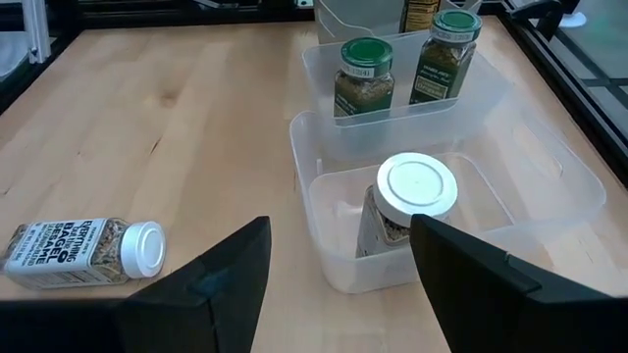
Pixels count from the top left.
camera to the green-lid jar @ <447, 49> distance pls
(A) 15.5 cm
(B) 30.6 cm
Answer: (B) 30.6 cm
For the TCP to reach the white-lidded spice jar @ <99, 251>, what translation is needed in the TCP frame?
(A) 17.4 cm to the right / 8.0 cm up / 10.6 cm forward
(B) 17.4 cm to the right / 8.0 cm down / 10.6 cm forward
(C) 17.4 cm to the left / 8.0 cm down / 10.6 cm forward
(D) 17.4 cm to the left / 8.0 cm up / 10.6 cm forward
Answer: (C) 17.4 cm to the left / 8.0 cm down / 10.6 cm forward
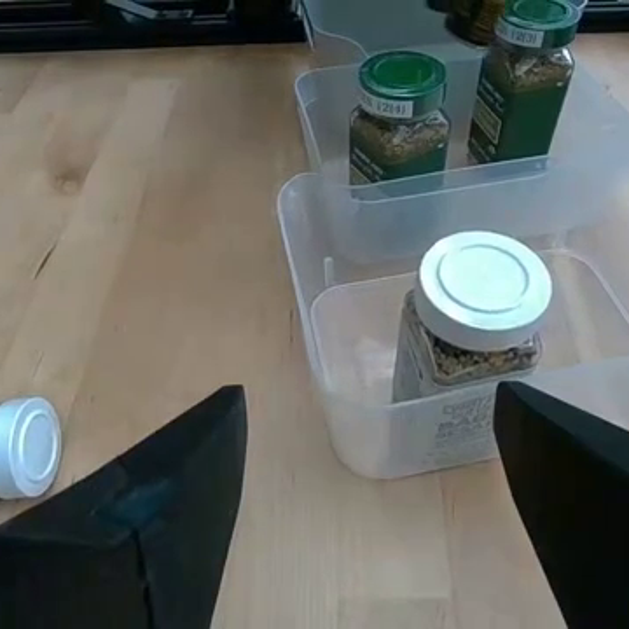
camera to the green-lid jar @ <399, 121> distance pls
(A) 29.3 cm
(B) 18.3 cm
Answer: (A) 29.3 cm
